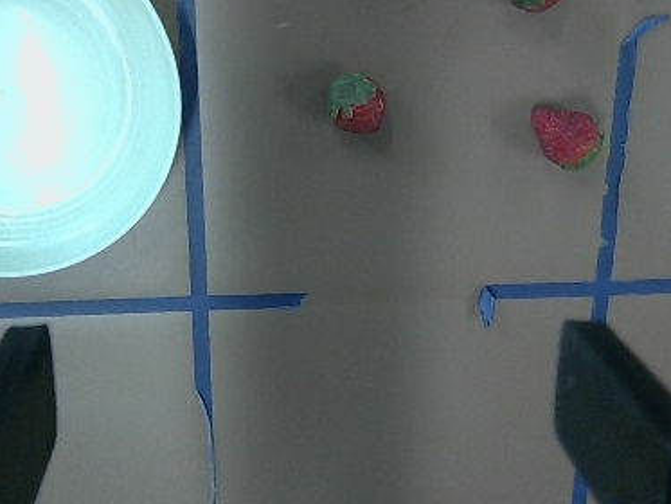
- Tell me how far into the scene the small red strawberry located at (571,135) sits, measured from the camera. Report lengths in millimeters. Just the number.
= 447
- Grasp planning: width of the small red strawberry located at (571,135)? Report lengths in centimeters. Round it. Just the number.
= 3
